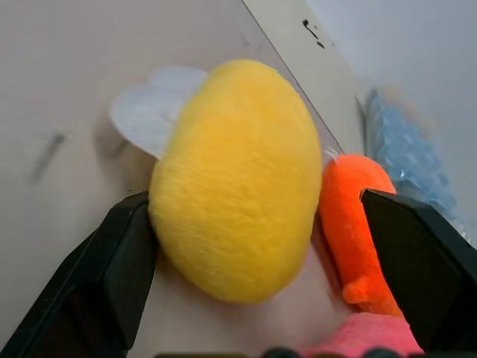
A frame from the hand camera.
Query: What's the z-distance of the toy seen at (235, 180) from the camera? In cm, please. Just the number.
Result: 8.2
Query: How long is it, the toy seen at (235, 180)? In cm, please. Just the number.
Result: 8.4
